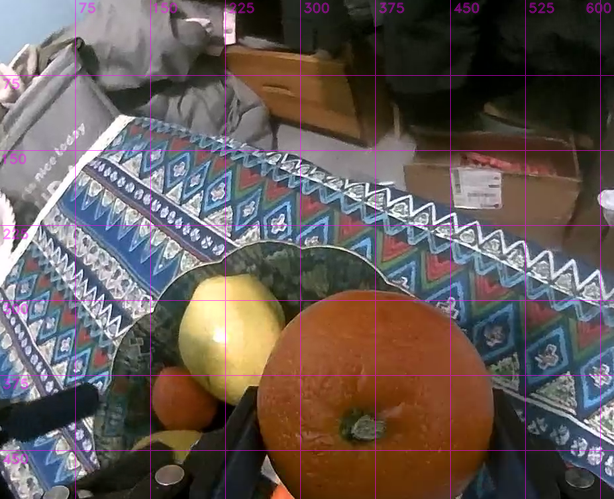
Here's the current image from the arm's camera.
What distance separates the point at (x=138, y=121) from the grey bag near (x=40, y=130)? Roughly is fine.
~16 centimetres.
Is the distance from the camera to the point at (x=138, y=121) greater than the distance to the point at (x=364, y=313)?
Yes.
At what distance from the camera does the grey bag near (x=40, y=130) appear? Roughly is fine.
~45 centimetres.
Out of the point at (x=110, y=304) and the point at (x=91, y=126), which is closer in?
The point at (x=110, y=304).
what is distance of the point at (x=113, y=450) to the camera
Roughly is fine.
~23 centimetres.
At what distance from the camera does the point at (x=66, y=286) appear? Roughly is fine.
~38 centimetres.
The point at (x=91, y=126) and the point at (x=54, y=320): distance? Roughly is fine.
~29 centimetres.
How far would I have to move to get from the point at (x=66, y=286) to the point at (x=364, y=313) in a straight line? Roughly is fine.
~40 centimetres.
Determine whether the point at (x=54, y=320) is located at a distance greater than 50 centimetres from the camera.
No.
